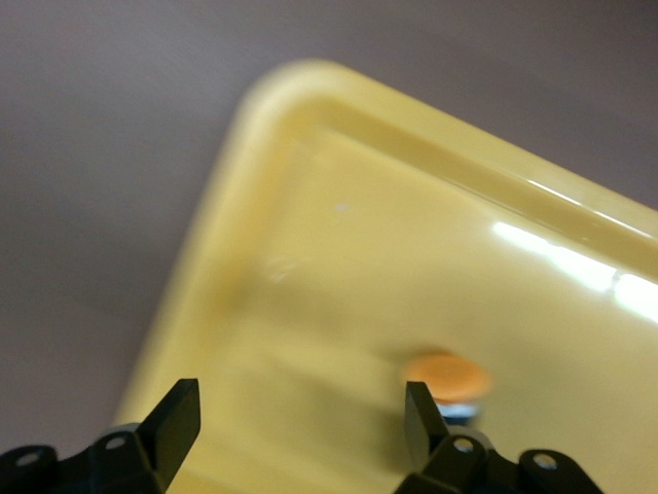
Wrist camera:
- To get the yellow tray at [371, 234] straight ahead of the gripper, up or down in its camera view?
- up
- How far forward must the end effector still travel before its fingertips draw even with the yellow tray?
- 5.6 centimetres
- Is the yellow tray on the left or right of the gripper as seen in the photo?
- right
